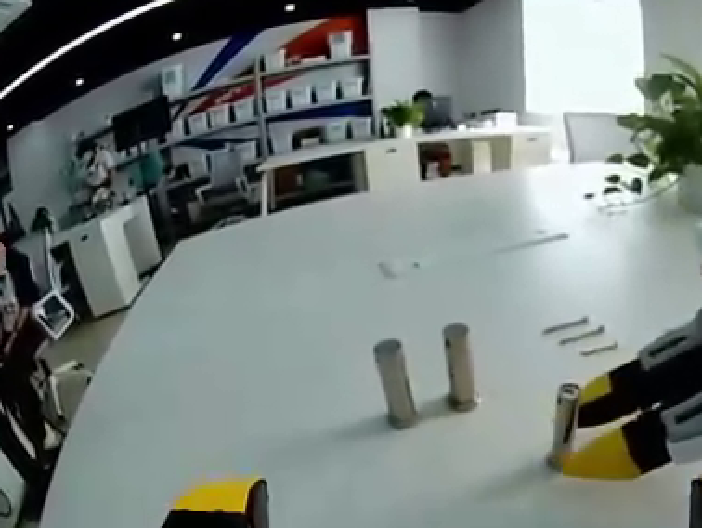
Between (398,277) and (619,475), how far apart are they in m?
0.376

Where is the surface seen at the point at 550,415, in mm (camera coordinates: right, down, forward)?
(137, 107, 237)

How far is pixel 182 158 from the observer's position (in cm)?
473.3

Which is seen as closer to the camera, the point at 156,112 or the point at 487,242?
the point at 487,242

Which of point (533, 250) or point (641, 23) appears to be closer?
point (533, 250)

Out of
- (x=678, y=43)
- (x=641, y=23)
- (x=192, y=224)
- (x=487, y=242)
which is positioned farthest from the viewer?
(x=192, y=224)

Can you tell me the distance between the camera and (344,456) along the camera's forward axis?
0.823 feet

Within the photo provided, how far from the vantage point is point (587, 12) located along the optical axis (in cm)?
257.0

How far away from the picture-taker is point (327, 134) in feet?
15.907

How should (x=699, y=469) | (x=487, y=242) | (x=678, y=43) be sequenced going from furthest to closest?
(x=678, y=43), (x=487, y=242), (x=699, y=469)

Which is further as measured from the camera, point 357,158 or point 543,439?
point 357,158

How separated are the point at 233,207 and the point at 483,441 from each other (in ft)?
14.882

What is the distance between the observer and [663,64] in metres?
1.835

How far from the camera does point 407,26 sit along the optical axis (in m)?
4.681

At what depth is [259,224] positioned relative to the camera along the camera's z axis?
974mm

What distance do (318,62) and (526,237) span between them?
4760mm

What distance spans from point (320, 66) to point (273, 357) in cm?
502.9

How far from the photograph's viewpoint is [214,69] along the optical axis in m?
4.680

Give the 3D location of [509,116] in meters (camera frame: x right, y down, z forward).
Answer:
(1.478, -1.517, 3.511)

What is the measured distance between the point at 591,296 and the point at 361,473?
310 millimetres

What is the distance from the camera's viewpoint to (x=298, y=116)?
15.654 feet

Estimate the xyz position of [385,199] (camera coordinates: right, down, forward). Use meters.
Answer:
(0.079, -0.155, 0.947)

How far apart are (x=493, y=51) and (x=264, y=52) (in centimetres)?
295.1
